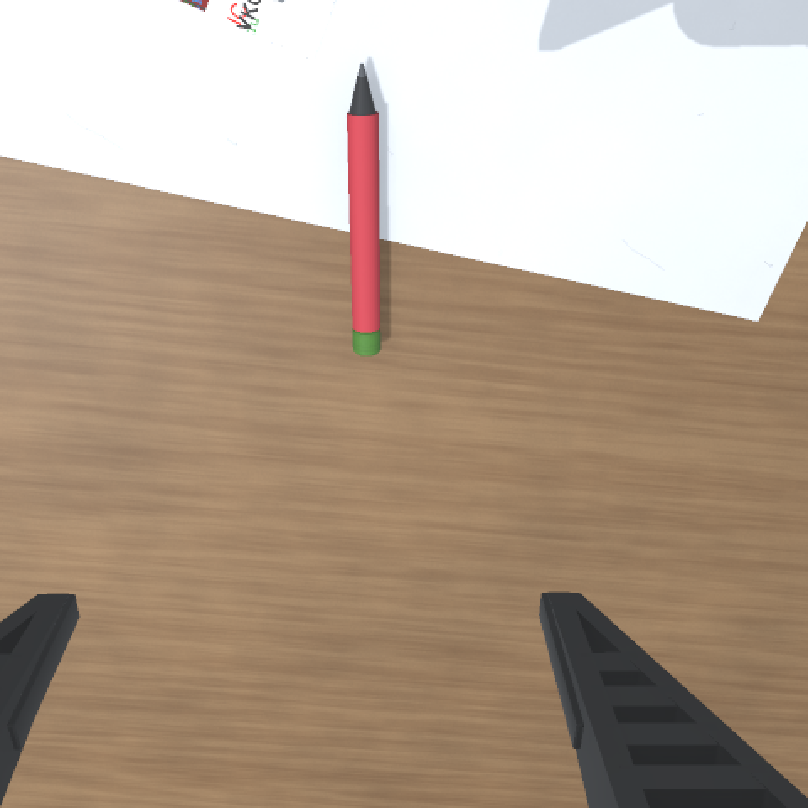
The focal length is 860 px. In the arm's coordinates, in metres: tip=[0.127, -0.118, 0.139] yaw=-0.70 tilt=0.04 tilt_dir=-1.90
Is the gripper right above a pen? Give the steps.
Pen: pixel (364, 217)
Going straight down, the gripper lands at: (337, 207)
Offset right in the image ≈ 0.009 m
Offset up in the image ≈ 0.000 m
Image right, in the arm's axes = (cos(yaw), sin(yaw)) = (cos(-0.70), sin(-0.70)) = (0.765, -0.644)
Image up, in the arm's axes = (-sin(yaw), cos(yaw)) = (0.644, 0.765)
Move = offset right · image right + offset up · image up = 0.009 · (0.765, -0.644) + 0.000 · (0.644, 0.765) = (0.007, -0.006) m
Goal = tip + move = (0.127, -0.118) + (0.007, -0.006) = (0.134, -0.124) m
Length of the move = √(0.007² + (-0.006)²) = 0.009 m
Lined up (within 0.02 m)? 0.009 < 0.02, so yes
